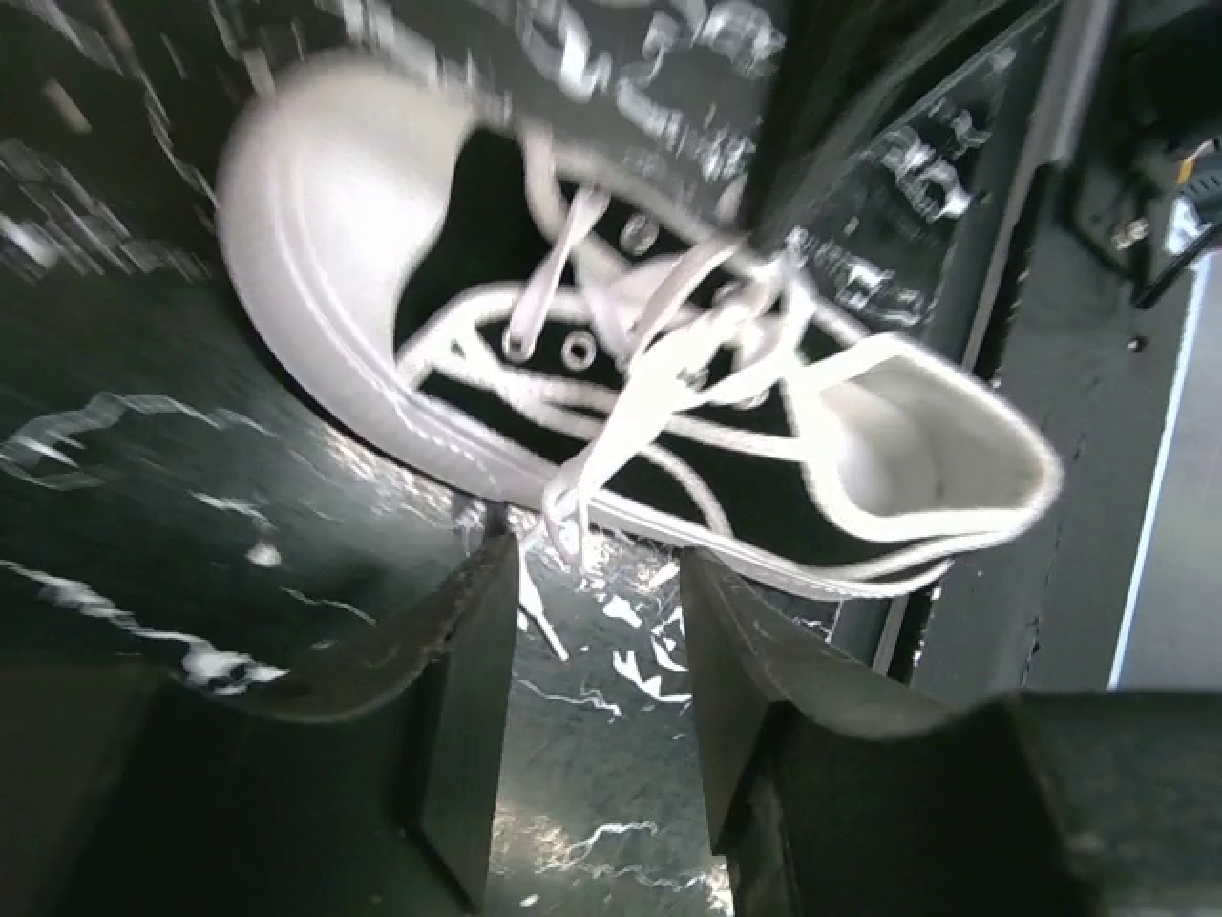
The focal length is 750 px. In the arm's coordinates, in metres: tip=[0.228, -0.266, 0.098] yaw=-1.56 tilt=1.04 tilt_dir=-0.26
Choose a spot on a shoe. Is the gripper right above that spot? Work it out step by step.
Shoe: pixel (503, 310)
Spot straight below the gripper: (483, 555)
Error right in the image ≈ -0.010 m (as if seen from straight overhead; perspective puts the point's pixel right of the landing spot)
Error up in the image ≈ 0.063 m
Image right, in the arm's axes = (cos(yaw), sin(yaw)) = (cos(-1.56), sin(-1.56)) = (0.011, -1.000)
Image up, in the arm's axes = (-sin(yaw), cos(yaw)) = (1.000, 0.011)
Move = error right * image right + error up * image up = -0.010 * (0.011, -1.000) + 0.063 * (1.000, 0.011) = (0.063, 0.011) m
Goal = tip + move = (0.228, -0.266) + (0.063, 0.011) = (0.291, -0.255) m
Distance to move = sqrt(0.063^2 + 0.011^2) = 0.064 m
Lined up (within 0.02 m)? 0.064 >= 0.02, so no
